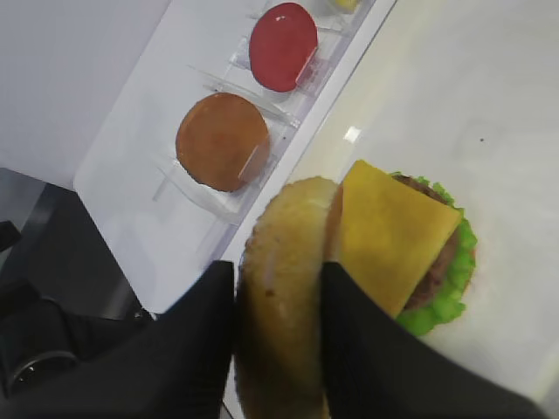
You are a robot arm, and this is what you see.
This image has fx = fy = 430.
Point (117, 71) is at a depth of 769 millimeters.
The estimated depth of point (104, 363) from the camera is 68 millimeters.
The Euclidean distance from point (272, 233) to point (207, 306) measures 32 millimeters.
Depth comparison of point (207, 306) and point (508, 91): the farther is point (508, 91).
